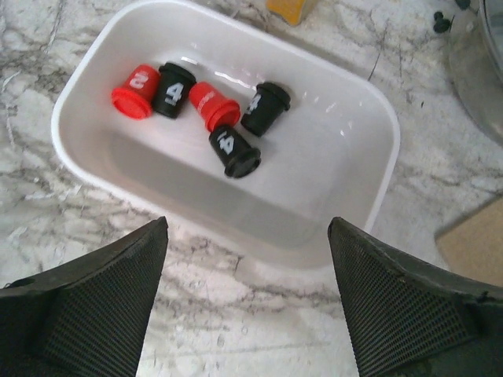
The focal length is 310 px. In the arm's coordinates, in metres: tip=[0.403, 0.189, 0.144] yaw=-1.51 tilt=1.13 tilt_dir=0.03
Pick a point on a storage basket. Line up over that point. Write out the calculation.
Storage basket: at (321, 157)
Spot straight below the gripper: (237, 240)
Offset right in the image ≈ 0.080 m
Offset up in the image ≈ 0.084 m
Image right, in the arm's axes = (cos(yaw), sin(yaw)) = (cos(-1.51), sin(-1.51)) = (0.061, -0.998)
Image up, in the arm's axes = (-sin(yaw), cos(yaw)) = (0.998, 0.061)
Move = offset right × image right + offset up × image up = 0.080 × (0.061, -0.998) + 0.084 × (0.998, 0.061) = (0.089, -0.075) m
Goal = tip + move = (0.403, 0.189) + (0.089, -0.075) = (0.492, 0.114) m
Length of the move = √(0.089² + (-0.075)²) = 0.116 m
Lined up already (within 0.02 m)? 0.116 ≥ 0.02, so no
